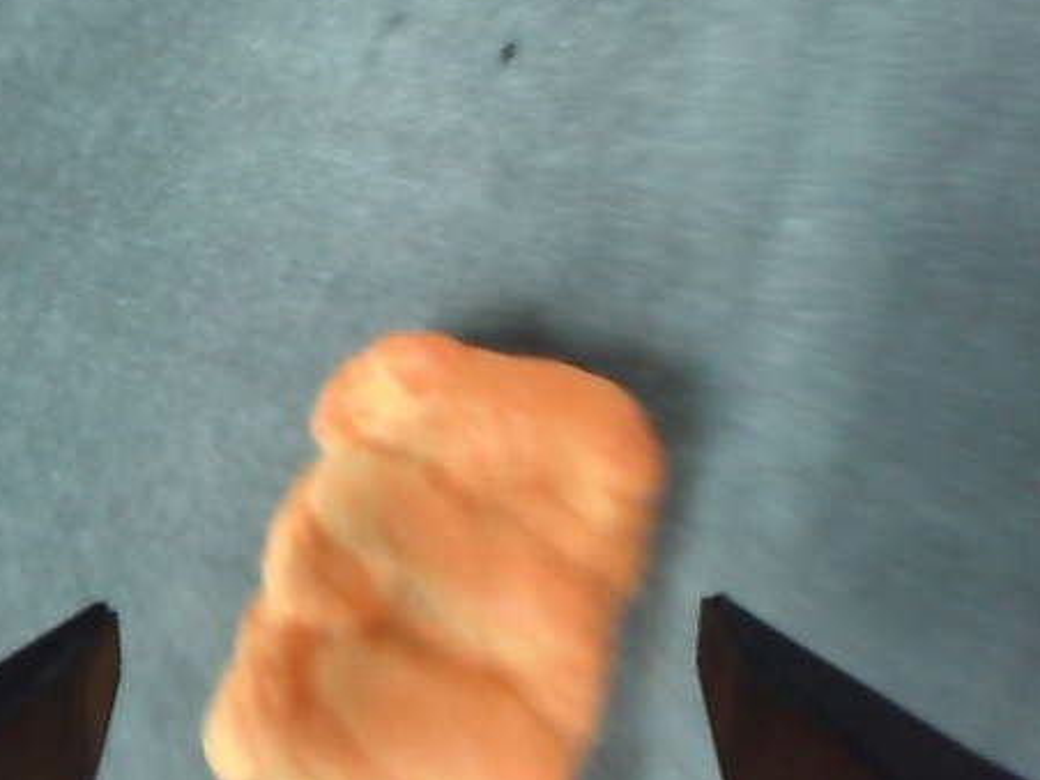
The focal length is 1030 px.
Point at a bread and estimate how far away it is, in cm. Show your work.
Location: (424, 631)
Endpoints: (241, 621), (601, 710)
Apparent span = sqrt((601 - 241)^2 + (710 - 621)^2) = 371 px
True span ≈ 5.8 cm
Depth = focal length * true span / apparent span = 1030 * 5.8 / 371 = 16.1 cm
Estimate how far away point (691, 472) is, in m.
0.18
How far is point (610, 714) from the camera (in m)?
0.18
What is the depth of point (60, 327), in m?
0.21
